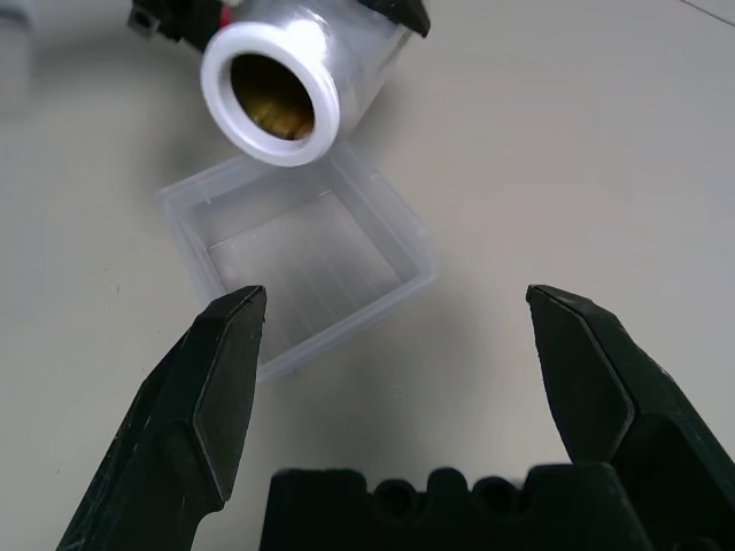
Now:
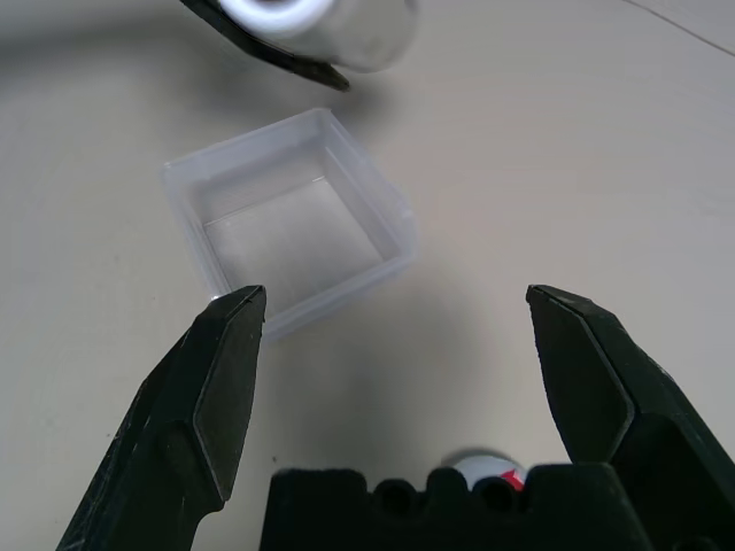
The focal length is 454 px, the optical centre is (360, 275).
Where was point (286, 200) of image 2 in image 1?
[293, 218]
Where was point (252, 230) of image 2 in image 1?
[258, 252]
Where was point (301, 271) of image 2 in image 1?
[313, 295]
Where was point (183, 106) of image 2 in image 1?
[180, 122]
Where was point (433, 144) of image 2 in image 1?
[444, 150]
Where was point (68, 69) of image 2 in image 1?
[60, 89]
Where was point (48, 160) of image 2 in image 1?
[43, 186]
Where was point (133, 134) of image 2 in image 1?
[130, 155]
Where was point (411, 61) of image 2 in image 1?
[415, 64]
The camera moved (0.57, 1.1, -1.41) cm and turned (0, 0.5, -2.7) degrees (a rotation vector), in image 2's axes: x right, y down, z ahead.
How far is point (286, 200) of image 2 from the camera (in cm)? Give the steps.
In image 1: (293, 218)
Lens distortion: small
Without the rotation = (293, 218) rotated by (0, -0.5, 2.7) degrees = (292, 215)
Parallax in y = 215 − 200 = 15 px
Pixels from centre = 215 − 275 = -60 px
Depth = (focal length × move down − pixels from centre × move ahead) / parallax = (454 × 1.1 − (-60) × (-1.41)) / 15 = (499.4 − 84.6) / 15 = 414.8 / 15 = 27.7 cm
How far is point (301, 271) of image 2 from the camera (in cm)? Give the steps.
In image 1: (313, 295)
Lens distortion: small
Without the rotation = (313, 295) rotated by (0, -0.5, 2.7) degrees = (308, 293)
Parallax in y = 293 − 271 = 22 px
Pixels from centre = 293 − 275 = 18 px
Depth = (focal length × move down − pixels from centre × move ahead) / parallax = (454 × 1.1 − 18 × (-1.41)) / 22 = (499.4 − (-25.38)) / 22 = 524.78 / 22 = 23.9 cm
